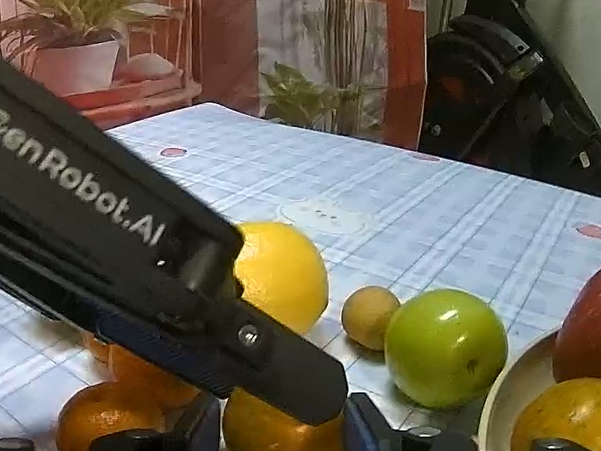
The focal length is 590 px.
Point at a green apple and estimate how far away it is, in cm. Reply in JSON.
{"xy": [444, 338], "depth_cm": 20.1}
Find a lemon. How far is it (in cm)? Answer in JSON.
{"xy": [279, 267], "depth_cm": 22.8}
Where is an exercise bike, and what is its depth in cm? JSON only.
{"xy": [505, 105], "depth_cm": 109.8}
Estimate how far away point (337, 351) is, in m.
0.254
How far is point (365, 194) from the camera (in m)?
0.415
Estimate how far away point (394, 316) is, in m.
0.221
